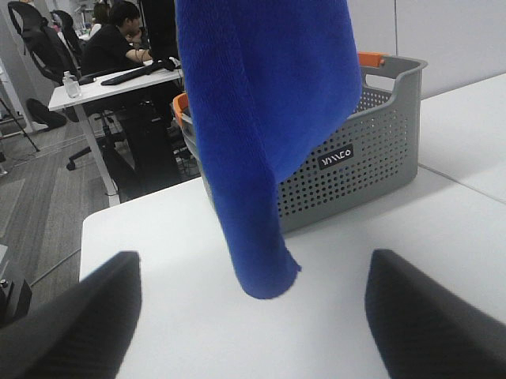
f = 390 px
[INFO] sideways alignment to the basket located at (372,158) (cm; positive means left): -16.0
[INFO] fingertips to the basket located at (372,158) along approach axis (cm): 37.6
